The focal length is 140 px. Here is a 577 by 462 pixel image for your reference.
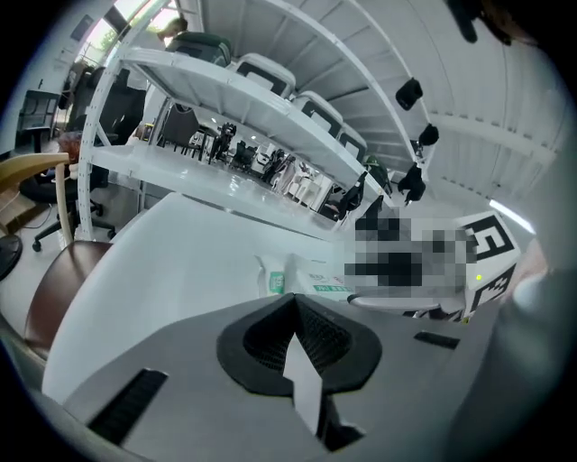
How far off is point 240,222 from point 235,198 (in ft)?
0.66

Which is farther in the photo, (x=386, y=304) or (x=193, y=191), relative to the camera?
(x=193, y=191)

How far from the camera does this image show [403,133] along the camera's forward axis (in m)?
0.60

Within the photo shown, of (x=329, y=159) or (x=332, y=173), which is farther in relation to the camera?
(x=332, y=173)

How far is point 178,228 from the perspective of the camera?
0.18m

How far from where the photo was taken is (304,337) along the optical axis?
0.09 meters

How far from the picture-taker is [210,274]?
0.494 feet

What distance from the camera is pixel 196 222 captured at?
8.92 inches

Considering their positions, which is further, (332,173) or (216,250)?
(332,173)

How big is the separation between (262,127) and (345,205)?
0.70 meters

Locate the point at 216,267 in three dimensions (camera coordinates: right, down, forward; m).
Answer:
(-0.100, 0.052, 0.166)

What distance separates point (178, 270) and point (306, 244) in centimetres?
33.2

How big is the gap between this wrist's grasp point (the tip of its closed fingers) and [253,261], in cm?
13.1

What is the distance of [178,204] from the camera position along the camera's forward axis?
240 millimetres

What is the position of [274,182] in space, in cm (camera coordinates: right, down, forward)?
(-55.2, -157.3, 445.7)

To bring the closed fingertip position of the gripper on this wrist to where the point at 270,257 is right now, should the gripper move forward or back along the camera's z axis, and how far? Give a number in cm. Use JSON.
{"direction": "forward", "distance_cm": 14.4}

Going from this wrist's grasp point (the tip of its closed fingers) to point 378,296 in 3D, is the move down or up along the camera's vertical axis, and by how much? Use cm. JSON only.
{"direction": "down", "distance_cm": 2.2}

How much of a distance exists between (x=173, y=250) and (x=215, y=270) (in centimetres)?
6.3

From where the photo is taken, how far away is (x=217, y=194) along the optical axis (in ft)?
1.45

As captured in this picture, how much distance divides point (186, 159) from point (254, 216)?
0.64 metres

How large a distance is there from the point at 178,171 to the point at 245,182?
0.49 m

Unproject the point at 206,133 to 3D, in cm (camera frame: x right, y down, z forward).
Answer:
(-113.5, -128.6, 142.3)

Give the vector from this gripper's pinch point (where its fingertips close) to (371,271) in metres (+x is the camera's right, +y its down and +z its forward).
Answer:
(0.100, 0.003, 0.052)

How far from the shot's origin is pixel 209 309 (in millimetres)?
113

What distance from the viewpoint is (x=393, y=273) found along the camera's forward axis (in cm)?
15.2

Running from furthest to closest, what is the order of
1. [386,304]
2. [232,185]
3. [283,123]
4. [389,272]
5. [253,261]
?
[232,185]
[283,123]
[253,261]
[389,272]
[386,304]

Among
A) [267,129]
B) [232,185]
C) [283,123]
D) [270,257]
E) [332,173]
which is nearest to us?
[270,257]
